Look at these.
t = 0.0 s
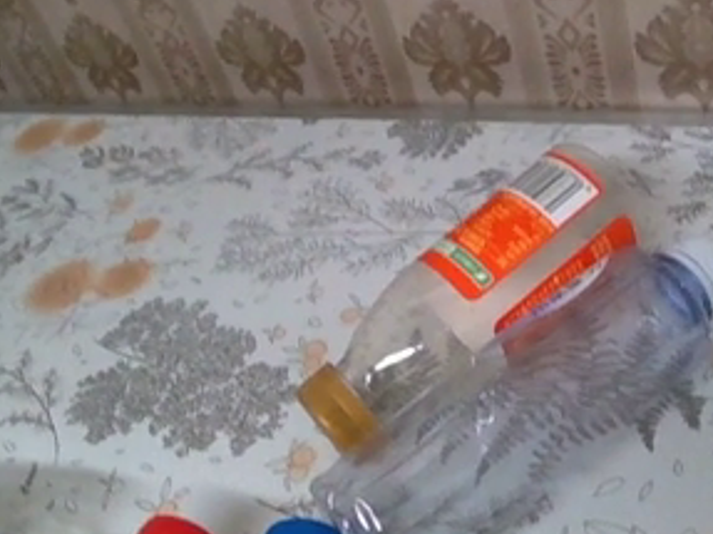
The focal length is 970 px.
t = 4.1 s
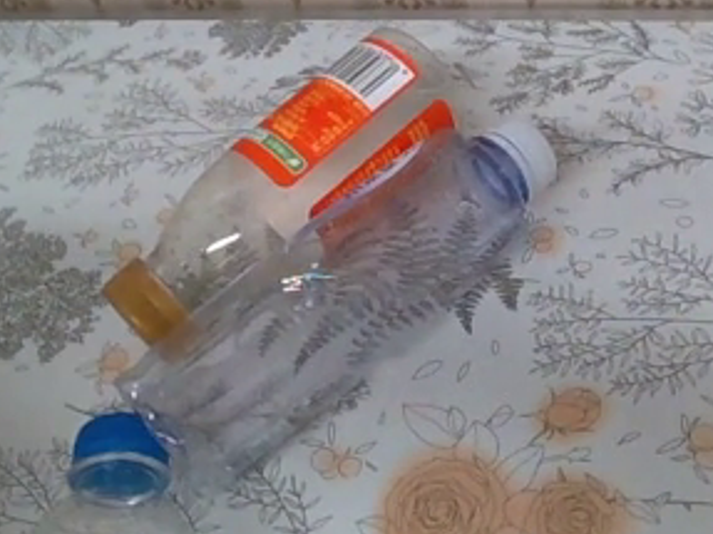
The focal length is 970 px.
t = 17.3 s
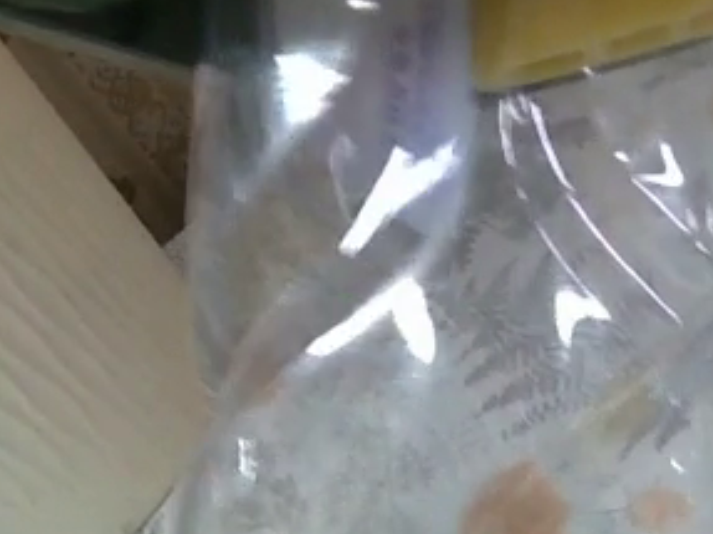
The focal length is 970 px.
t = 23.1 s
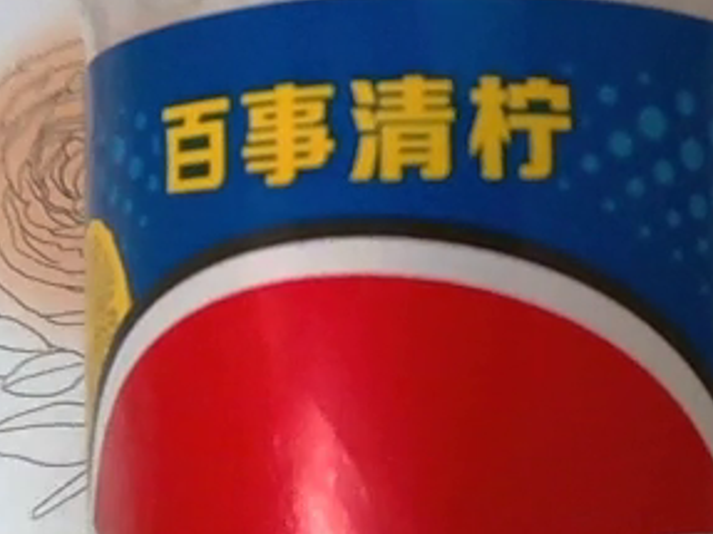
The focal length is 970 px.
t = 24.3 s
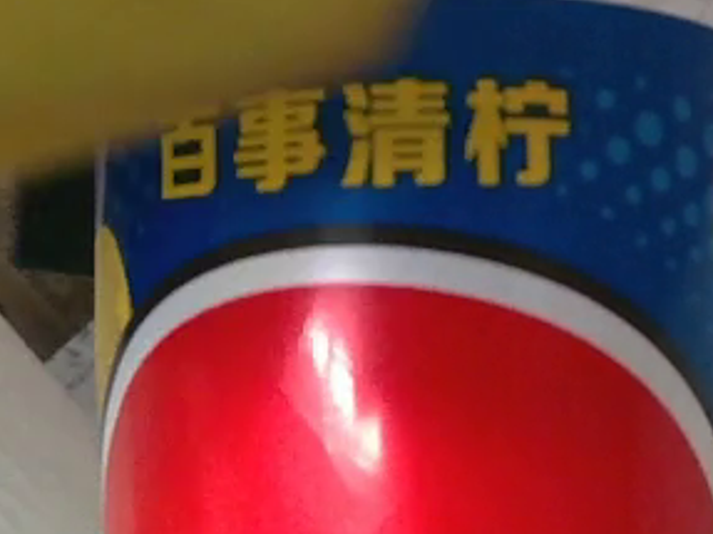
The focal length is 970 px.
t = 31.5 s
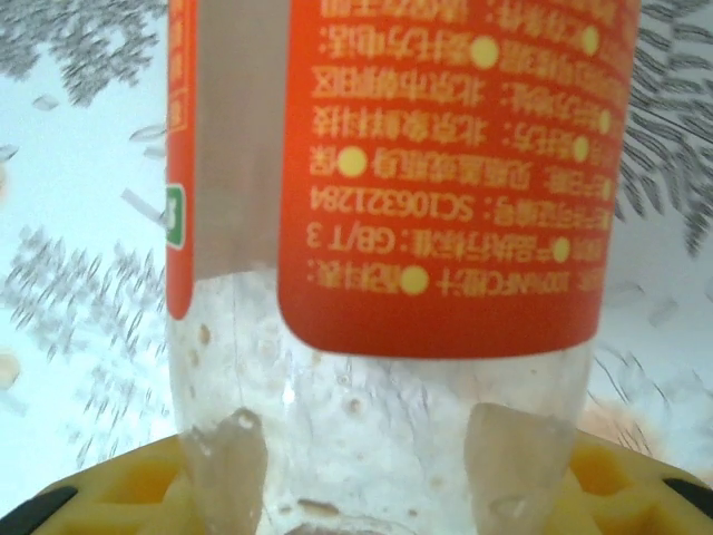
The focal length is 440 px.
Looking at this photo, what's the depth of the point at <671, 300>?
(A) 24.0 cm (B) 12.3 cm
B
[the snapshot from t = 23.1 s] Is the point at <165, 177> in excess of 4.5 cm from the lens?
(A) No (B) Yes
B
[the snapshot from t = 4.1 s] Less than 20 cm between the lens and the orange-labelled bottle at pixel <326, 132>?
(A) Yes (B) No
B
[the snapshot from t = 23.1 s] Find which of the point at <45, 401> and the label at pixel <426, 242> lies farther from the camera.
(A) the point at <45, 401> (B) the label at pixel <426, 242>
A
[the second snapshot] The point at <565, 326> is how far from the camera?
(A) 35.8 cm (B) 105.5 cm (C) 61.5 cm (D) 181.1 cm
A
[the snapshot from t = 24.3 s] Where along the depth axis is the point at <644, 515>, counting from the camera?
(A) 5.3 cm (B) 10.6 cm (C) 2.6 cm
A
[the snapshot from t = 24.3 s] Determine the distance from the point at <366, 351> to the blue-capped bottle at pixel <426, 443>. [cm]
0.6 cm
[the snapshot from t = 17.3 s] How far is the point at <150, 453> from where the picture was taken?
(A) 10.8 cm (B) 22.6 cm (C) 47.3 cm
C
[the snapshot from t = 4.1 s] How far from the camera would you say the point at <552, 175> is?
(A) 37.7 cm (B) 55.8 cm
A
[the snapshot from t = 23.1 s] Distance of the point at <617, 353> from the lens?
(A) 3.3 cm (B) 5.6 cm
B
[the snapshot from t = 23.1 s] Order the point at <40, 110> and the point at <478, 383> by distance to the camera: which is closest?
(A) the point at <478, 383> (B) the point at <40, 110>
A
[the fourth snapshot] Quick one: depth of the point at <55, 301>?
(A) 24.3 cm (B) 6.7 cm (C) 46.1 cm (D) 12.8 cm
D
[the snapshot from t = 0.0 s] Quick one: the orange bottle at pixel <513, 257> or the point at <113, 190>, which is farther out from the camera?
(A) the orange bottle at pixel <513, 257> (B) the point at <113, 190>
B
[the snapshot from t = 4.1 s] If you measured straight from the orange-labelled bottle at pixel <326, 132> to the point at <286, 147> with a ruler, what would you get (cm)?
1.6 cm
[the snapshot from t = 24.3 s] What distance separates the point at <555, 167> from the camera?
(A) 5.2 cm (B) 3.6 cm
A
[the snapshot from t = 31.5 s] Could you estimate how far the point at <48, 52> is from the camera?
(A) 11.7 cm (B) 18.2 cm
A
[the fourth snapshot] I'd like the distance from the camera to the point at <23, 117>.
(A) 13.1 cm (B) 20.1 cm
A
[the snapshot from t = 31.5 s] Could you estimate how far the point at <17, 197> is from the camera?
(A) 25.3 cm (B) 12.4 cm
B
